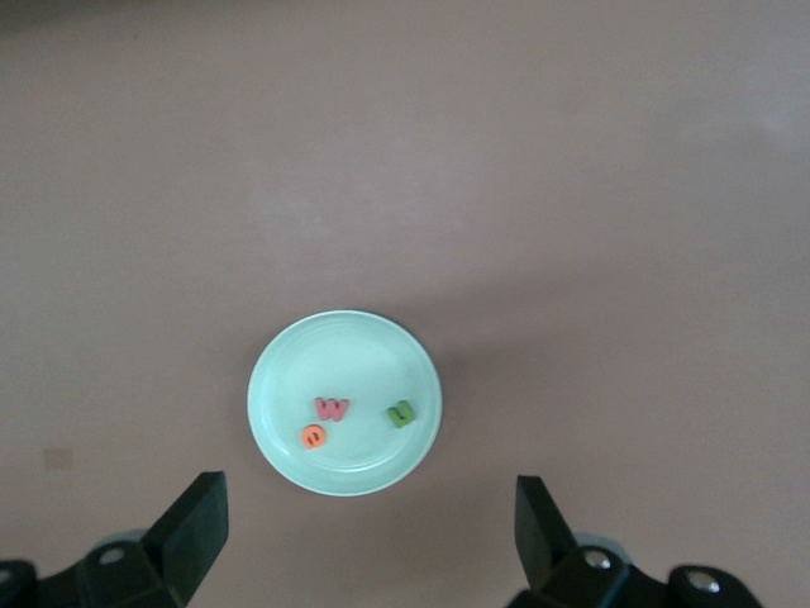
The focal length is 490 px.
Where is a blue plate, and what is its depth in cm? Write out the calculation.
Position in the image: (352, 355)
Opposite edges: (248, 403), (441, 403)
Size in pixels = 441 - 248 = 193 px
Actual size ≈ 19.8 cm
Depth = focal length * actual size / size in pixels = 490 * 19.8 / 193 = 50.3 cm
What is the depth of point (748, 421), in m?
0.548
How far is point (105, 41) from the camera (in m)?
0.479
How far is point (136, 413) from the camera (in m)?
0.523
